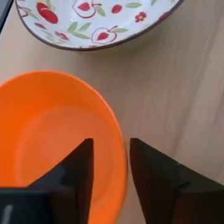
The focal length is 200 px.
How far do I shift left or right to line up with the orange mini bowl at (40,134), in centimetres? No need to be exact. Answer: left 5 centimeters
How far from the camera would you say the orange mini bowl at (40,134) is, in centimetres? No need to be exact. Answer: about 16 centimeters
